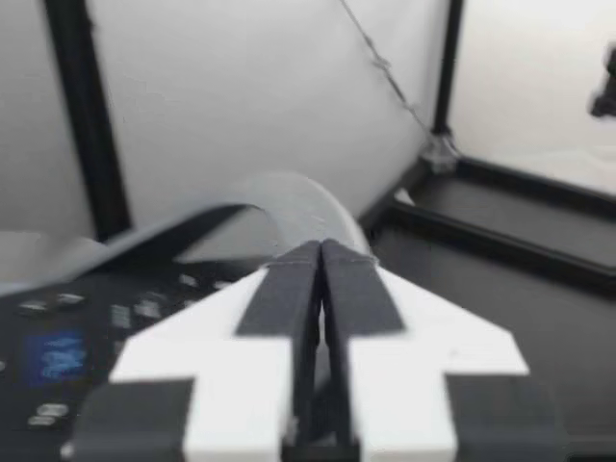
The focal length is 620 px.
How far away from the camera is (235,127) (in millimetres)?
495

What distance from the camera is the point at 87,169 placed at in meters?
0.385

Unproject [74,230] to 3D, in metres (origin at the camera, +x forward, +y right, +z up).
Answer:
(0.407, -0.167, -0.002)

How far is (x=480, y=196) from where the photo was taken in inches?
30.32

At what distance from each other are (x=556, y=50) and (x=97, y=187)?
1.892 feet

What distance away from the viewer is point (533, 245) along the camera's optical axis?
0.678 meters

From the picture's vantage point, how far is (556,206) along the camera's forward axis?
754 millimetres

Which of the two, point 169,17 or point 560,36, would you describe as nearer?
point 169,17

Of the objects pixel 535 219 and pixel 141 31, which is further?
pixel 535 219

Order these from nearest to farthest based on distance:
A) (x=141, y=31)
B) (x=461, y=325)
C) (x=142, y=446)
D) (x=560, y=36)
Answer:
(x=142, y=446) → (x=461, y=325) → (x=141, y=31) → (x=560, y=36)

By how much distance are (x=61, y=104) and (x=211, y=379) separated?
359mm

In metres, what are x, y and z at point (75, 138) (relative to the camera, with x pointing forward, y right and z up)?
(0.381, -0.156, 0.055)

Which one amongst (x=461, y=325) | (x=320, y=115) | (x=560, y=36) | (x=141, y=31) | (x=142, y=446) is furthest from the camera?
(x=560, y=36)

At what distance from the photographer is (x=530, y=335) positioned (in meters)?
0.605

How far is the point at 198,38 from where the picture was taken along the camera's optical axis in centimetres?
43.5

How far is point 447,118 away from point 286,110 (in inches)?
12.14

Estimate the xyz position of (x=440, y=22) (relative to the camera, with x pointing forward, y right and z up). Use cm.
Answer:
(72.3, 13.3, 24.1)

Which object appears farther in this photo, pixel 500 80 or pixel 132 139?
pixel 500 80

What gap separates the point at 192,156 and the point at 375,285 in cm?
39.6

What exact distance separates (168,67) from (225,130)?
7.8 centimetres

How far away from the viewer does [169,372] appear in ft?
0.202

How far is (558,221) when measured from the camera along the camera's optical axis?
2.392 feet

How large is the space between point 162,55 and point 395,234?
1.281ft
